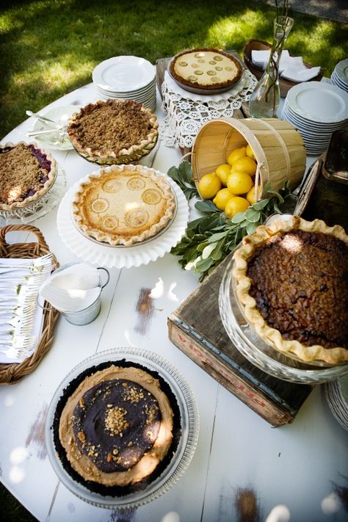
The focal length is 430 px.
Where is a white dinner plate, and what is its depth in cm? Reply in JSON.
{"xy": [124, 252], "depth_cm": 100.2}
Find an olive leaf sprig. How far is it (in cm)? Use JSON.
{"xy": [222, 231], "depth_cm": 103.2}
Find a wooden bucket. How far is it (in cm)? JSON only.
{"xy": [264, 147], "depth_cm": 92.5}
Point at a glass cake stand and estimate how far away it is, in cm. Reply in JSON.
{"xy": [184, 429], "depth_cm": 79.0}
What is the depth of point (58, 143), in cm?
125.8
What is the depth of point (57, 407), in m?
0.80
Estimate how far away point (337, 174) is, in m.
0.85
